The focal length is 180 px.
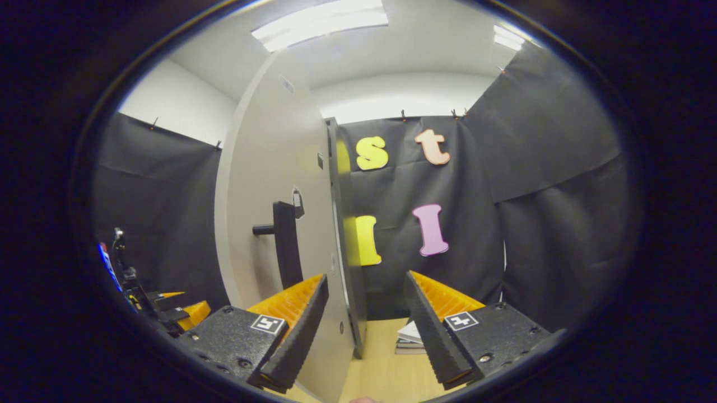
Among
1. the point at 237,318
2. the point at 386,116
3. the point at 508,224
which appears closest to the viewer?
the point at 237,318

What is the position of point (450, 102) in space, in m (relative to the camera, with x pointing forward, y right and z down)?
(0.810, 0.546, -0.705)

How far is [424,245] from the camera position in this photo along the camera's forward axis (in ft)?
2.389

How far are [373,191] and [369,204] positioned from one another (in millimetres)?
68

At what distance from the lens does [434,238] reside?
0.724 meters

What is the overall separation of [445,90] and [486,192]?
2.575ft

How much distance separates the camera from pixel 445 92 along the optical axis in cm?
83.0

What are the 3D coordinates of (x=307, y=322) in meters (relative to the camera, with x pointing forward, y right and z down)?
(0.078, -0.029, 0.074)

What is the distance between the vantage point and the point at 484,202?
0.696m

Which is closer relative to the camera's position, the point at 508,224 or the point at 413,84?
the point at 508,224

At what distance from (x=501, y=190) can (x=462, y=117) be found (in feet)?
1.681

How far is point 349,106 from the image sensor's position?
912mm

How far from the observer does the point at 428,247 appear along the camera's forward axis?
0.723 metres

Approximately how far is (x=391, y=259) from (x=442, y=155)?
0.603 meters

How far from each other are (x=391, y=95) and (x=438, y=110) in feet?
0.979

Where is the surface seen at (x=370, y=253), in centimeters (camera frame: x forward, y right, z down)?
(77.8, 4.7, 24.2)

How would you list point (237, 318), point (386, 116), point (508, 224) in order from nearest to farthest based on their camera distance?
1. point (237, 318)
2. point (508, 224)
3. point (386, 116)

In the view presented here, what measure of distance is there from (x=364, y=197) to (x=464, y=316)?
74.6 centimetres

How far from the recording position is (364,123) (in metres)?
0.849

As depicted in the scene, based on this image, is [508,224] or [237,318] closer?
[237,318]

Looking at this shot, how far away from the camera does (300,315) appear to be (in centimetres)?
7.9

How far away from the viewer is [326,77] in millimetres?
1016
